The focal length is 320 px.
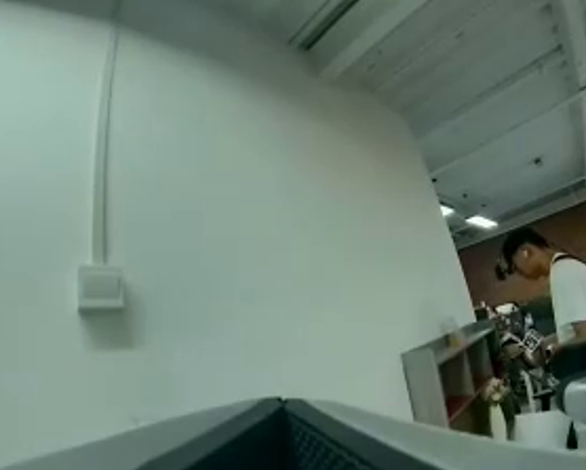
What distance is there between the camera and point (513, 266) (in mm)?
1302

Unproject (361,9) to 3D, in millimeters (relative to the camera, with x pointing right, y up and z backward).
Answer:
(330, 1063, -1312)

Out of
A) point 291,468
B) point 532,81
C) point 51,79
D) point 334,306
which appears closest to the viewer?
point 291,468

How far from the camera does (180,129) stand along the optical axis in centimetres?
84.9

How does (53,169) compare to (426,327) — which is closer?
(53,169)

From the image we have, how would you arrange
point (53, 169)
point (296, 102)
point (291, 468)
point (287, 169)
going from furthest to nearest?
point (296, 102), point (287, 169), point (53, 169), point (291, 468)

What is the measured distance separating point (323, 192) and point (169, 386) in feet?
2.75

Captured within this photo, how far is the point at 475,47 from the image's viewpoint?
169.7 cm

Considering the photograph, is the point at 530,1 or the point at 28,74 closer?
the point at 28,74

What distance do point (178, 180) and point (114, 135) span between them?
196 mm

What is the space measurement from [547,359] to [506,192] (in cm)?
403.7

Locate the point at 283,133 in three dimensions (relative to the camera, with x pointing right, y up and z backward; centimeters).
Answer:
(-3.4, 37.7, -115.5)

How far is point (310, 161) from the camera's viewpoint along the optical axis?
1203 mm

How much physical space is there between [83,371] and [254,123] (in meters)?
0.90

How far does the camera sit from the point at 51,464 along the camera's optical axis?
4.9cm

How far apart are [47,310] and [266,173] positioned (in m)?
0.73

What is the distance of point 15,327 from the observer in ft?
1.46

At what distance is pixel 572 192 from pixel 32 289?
643.9 centimetres

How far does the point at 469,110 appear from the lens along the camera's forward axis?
2286mm

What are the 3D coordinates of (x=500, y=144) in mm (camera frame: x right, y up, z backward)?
(2165, 949, -2954)

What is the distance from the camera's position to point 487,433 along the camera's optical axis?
1224 millimetres

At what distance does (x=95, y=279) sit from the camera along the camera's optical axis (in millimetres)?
538

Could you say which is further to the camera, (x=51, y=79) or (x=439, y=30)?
(x=439, y=30)
